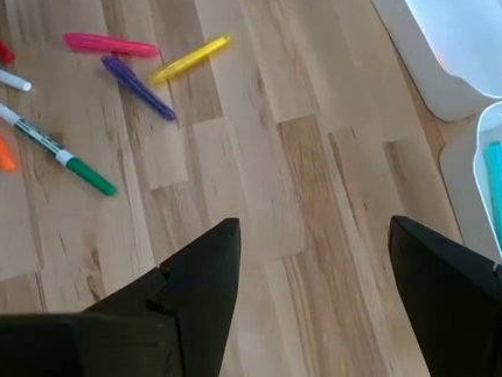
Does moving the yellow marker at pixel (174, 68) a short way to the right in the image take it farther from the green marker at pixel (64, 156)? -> Yes.
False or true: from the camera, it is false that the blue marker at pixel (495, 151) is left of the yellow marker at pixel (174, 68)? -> True.
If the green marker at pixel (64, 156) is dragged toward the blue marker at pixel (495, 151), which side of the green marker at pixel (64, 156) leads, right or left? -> Right.
